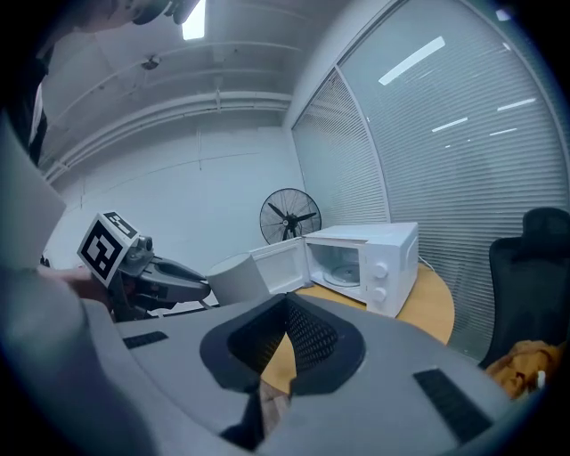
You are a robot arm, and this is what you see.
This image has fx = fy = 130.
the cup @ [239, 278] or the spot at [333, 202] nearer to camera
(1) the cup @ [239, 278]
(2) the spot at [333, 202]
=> (1) the cup @ [239, 278]
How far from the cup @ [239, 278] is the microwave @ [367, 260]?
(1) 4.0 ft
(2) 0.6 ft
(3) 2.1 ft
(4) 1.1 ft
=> (4) 1.1 ft
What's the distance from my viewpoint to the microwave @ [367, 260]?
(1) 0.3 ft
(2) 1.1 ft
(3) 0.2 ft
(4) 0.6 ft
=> (2) 1.1 ft
